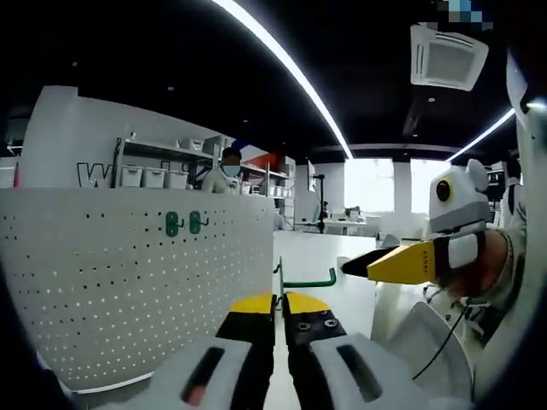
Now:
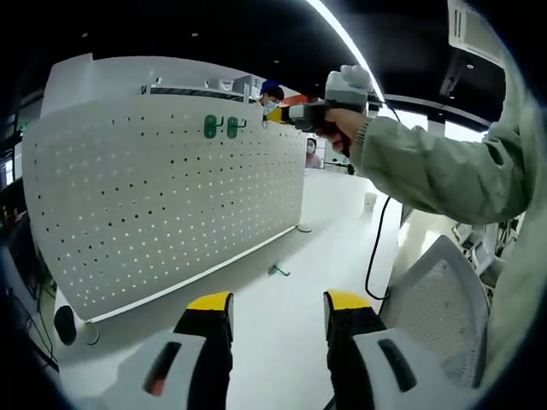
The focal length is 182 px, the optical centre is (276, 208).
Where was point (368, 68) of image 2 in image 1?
[333, 122]
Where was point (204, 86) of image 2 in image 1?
[176, 146]
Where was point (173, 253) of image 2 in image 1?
[149, 345]
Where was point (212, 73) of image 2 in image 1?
[184, 130]
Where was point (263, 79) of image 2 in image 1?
[233, 139]
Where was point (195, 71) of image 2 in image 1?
[168, 127]
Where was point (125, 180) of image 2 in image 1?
[92, 279]
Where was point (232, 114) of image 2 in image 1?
[195, 209]
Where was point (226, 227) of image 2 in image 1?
[197, 319]
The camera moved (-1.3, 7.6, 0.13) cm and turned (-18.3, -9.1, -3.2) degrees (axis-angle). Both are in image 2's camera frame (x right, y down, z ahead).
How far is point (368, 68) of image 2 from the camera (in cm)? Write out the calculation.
Match in image 1: (333, 122)
Lens distortion: too large to triangulate
Depth by eye ≈ 213.6 cm
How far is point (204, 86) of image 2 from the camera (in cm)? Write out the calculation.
Match in image 1: (176, 146)
Lens distortion: too large to triangulate
Depth by eye ≈ 190.0 cm
